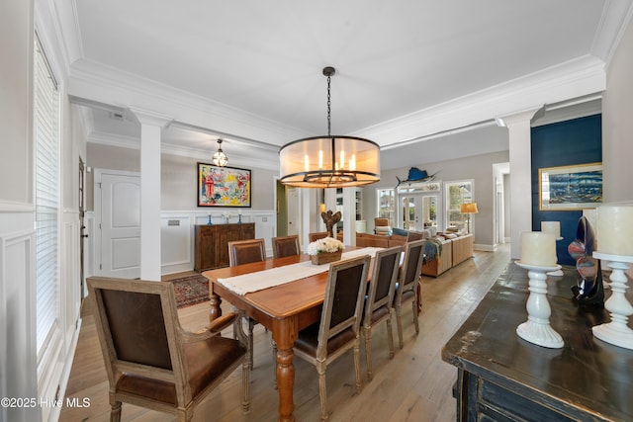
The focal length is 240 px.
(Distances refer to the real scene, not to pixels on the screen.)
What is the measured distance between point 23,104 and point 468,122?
370cm

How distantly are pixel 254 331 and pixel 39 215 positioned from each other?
192cm

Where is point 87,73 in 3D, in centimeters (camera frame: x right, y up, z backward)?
(-211, 127, -219)

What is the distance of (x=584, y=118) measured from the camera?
2787mm

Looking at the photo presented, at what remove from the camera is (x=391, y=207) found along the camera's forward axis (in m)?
8.73

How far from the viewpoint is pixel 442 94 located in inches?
109

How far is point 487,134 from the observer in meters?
5.55

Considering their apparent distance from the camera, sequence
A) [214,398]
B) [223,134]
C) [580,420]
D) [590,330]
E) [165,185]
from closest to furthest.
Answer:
[580,420] < [590,330] < [214,398] < [223,134] < [165,185]

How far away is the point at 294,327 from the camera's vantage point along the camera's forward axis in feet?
4.39

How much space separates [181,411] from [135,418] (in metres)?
0.78

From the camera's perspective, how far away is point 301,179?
7.49 feet

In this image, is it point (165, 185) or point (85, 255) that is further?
point (165, 185)

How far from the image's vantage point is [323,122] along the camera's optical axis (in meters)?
3.56

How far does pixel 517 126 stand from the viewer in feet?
8.63

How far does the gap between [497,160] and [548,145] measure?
13.6 feet

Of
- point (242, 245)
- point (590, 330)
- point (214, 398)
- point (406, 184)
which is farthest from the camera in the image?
point (406, 184)

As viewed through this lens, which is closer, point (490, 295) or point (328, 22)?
point (490, 295)

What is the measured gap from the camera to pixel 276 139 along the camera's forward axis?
3619 mm

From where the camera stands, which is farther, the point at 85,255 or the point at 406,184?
the point at 406,184

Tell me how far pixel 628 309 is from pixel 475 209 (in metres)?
6.59

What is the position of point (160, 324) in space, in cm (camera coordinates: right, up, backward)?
(-67, -49, -101)

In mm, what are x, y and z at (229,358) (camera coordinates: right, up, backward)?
(-483, -822, -1320)

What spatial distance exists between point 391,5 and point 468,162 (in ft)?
22.3
